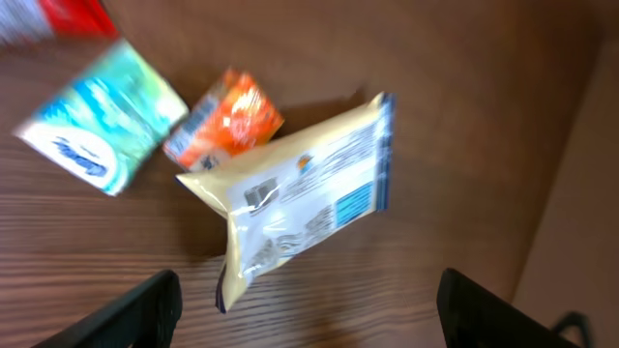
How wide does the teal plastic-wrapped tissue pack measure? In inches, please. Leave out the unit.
2.9
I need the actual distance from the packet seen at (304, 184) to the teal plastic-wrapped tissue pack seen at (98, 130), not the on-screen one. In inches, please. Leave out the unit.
5.5
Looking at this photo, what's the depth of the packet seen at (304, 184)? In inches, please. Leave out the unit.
9.8
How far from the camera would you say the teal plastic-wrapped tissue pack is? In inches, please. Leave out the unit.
6.8
